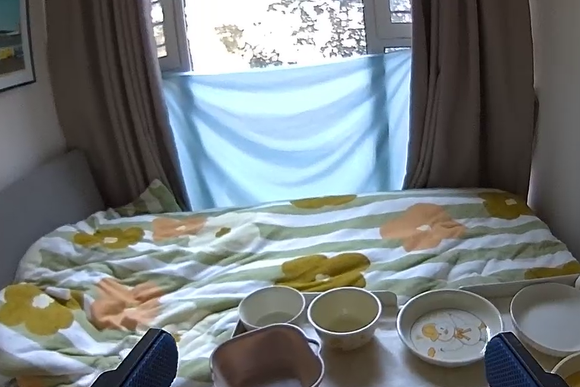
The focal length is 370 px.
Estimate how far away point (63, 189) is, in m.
1.27
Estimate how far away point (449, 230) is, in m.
1.18
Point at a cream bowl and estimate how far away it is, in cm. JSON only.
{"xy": [345, 317], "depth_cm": 58.9}
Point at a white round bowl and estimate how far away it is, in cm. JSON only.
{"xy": [271, 308], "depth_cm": 61.7}
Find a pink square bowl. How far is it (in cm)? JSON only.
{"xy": [266, 375], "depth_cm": 50.9}
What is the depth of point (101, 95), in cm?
138.8
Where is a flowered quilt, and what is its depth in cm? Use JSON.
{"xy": [274, 246], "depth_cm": 121.1}
